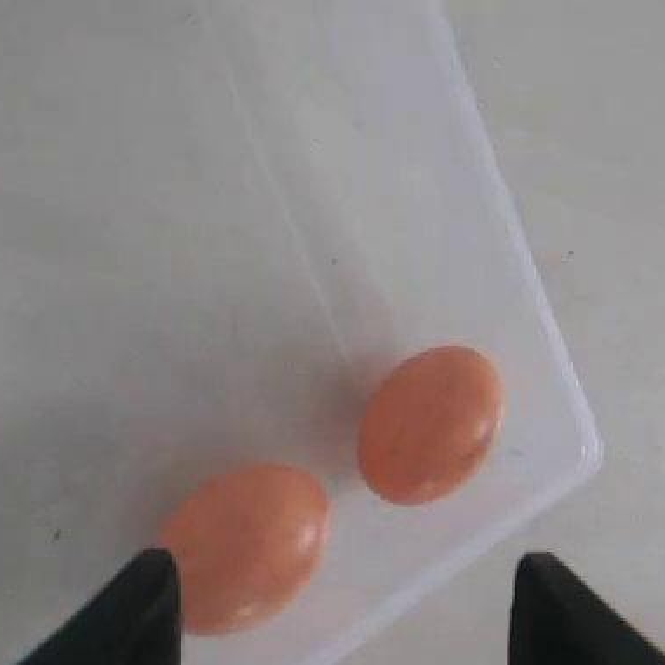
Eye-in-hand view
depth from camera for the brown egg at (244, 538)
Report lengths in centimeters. 24.3
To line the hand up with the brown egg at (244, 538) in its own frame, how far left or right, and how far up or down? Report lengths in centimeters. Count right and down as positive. (-3.2, 5.5)
